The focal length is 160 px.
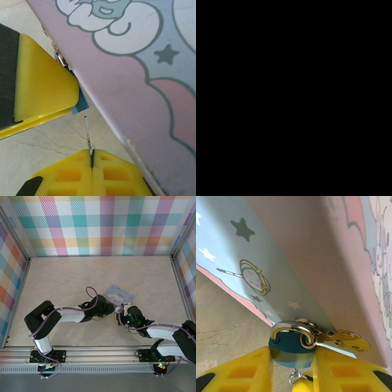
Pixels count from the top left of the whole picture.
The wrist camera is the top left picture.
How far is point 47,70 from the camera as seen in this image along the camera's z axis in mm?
68

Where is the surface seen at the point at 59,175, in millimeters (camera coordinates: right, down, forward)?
(-17, 35, 71)

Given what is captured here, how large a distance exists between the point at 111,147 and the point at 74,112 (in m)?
0.052

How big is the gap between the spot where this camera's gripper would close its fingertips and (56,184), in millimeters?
36

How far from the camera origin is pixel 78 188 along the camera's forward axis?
0.189 ft

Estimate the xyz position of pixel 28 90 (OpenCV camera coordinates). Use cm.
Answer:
(-2.6, -0.3, 5.9)

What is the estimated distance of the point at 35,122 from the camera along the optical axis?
0.292 feet

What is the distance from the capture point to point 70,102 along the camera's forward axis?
8.0 centimetres

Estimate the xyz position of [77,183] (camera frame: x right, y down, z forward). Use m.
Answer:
(-0.008, 0.032, 0.060)

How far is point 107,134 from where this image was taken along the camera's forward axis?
0.429 ft

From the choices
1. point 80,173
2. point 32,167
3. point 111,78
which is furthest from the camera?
point 32,167

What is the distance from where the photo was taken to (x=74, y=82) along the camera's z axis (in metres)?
0.085

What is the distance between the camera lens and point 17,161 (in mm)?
157

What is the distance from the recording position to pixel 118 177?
0.075 m

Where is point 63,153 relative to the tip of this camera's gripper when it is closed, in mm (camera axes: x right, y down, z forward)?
(-28, 14, 48)

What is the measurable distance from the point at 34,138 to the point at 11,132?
0.242ft

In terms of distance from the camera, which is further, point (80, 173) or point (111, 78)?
point (80, 173)

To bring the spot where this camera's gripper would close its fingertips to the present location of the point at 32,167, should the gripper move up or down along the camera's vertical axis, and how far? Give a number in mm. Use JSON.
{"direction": "down", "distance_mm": 30}

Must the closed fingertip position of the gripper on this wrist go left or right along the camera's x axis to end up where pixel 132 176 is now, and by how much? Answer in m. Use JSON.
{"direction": "right", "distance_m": 0.017}

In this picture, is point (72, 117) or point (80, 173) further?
point (72, 117)

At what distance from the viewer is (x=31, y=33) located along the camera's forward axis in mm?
230

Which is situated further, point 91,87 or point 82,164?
point 82,164

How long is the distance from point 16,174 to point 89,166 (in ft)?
0.396

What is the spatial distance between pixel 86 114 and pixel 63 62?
63 millimetres

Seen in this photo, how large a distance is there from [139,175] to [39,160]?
0.369ft

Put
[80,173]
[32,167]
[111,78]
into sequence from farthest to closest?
[32,167], [80,173], [111,78]
